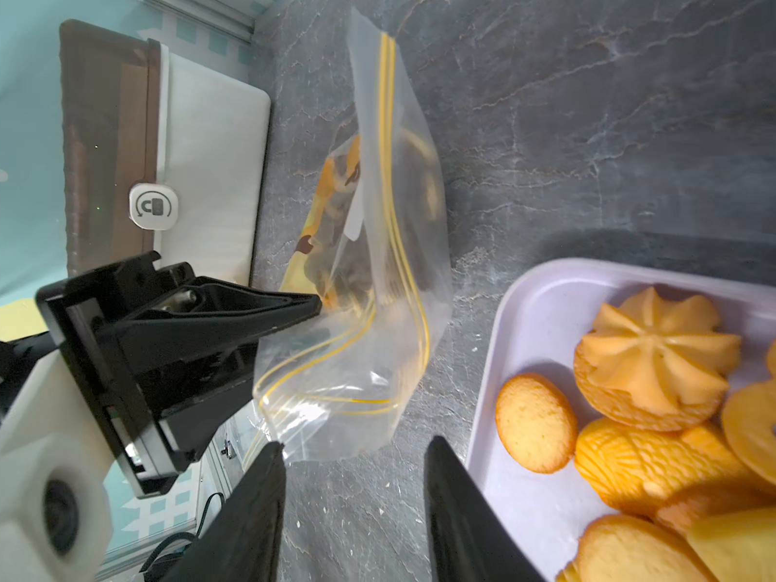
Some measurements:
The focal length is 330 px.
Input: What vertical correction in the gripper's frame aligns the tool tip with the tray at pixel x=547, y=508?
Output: 0.078 m down
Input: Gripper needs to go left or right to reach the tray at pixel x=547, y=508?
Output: right
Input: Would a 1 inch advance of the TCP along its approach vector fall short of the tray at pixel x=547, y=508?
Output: yes
